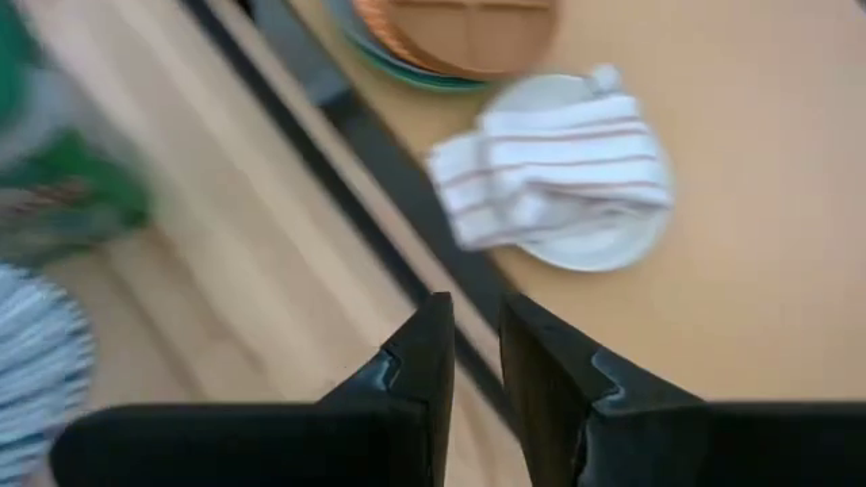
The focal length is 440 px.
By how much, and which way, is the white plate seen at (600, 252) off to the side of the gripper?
It's 17 cm right.

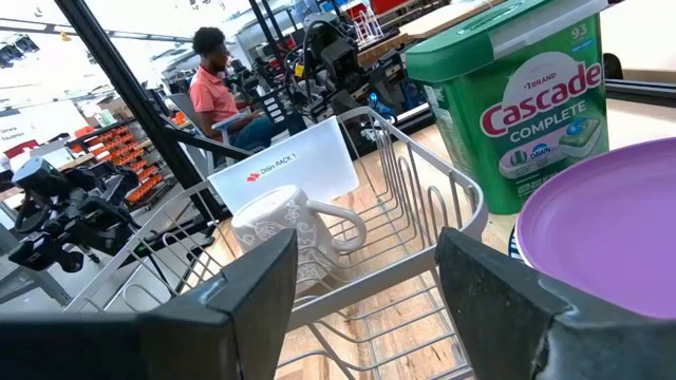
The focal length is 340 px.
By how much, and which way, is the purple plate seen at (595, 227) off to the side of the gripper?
It's 22 cm right.

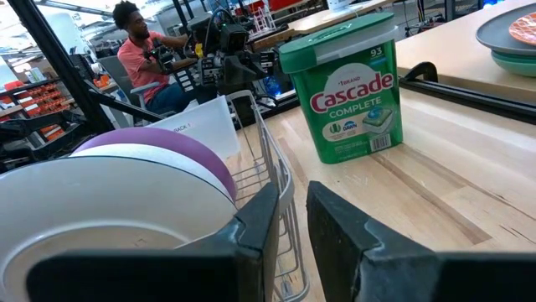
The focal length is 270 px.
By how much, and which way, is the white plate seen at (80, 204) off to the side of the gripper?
It's 12 cm left.

